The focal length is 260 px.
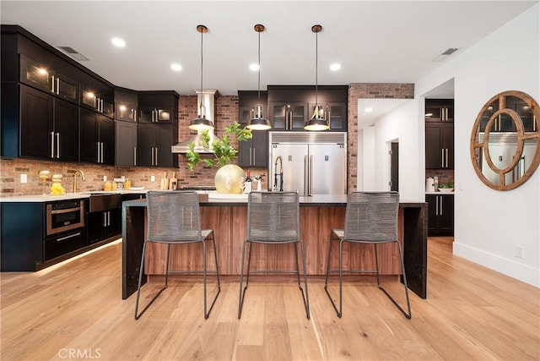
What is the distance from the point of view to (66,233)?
3.43 metres

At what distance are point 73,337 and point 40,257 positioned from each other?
1925mm

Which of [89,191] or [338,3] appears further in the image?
[89,191]

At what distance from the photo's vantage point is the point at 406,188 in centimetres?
510

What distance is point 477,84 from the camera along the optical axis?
341cm

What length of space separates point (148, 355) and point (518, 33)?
4.60 m

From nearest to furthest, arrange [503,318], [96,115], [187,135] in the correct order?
[503,318] < [96,115] < [187,135]

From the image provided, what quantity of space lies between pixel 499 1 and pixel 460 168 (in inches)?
80.0

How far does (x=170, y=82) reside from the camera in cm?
489

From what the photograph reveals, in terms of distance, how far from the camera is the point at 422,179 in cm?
467

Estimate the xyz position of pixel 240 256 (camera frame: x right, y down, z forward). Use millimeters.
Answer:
(-298, 779, 2635)

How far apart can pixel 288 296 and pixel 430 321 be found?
1132 millimetres

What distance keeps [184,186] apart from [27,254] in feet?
9.73

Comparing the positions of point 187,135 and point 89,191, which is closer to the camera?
point 89,191

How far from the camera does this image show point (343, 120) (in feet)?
16.4

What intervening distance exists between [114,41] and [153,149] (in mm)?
2359

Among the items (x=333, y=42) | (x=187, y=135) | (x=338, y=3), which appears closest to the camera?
(x=338, y=3)

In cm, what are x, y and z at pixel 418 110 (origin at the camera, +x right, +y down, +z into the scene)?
(275, -130, 477)

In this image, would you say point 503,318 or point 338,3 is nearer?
point 503,318

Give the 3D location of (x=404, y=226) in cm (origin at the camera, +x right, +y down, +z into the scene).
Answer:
(140, 48, 268)

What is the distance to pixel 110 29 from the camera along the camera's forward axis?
123 inches

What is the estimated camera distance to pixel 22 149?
10.2 ft

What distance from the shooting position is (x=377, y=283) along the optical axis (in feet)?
8.71
